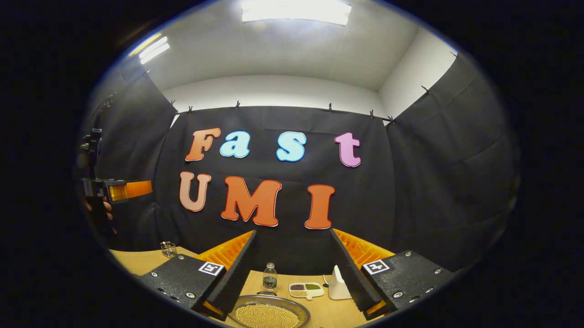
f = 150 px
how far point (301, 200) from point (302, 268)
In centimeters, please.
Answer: 47.0
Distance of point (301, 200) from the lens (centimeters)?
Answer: 84.8
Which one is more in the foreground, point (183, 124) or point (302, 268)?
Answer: point (302, 268)
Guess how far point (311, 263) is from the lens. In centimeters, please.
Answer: 74.0
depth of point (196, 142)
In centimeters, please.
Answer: 88.3
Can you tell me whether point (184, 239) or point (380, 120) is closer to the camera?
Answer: point (184, 239)
